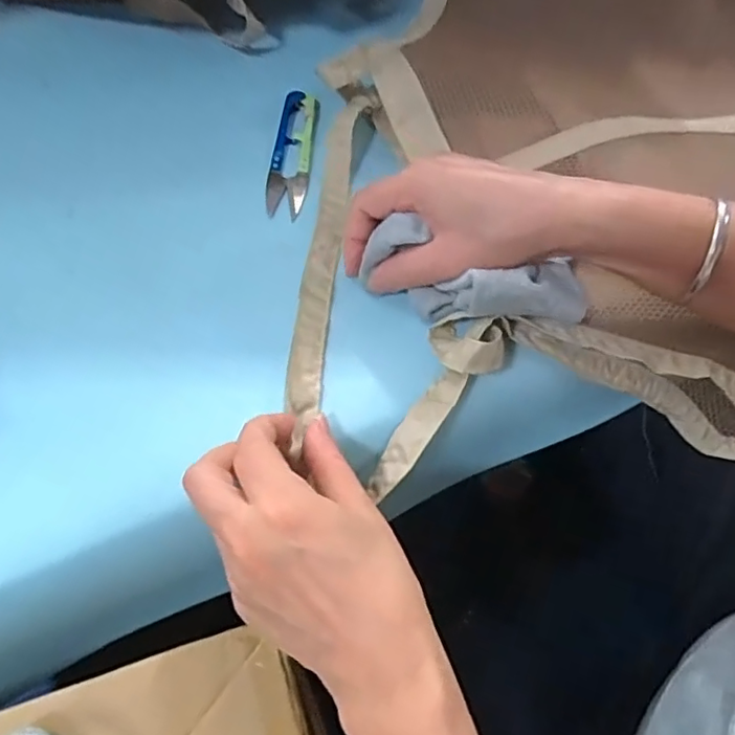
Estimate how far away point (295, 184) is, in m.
0.434
